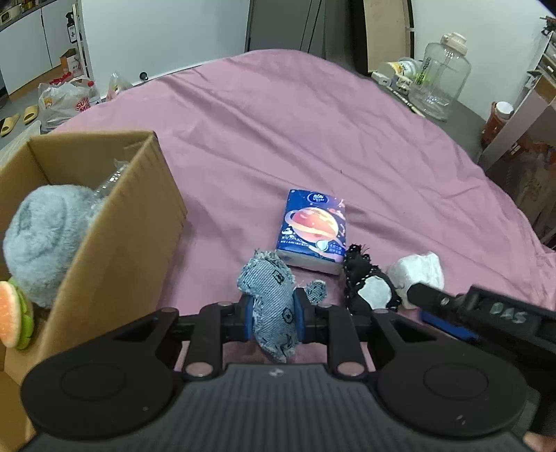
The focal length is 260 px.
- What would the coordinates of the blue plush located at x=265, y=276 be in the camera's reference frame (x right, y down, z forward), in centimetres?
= (-0.5, 2.4, 13.3)
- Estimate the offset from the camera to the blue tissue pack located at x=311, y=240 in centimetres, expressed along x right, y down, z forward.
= (2.6, 0.6, 18.1)
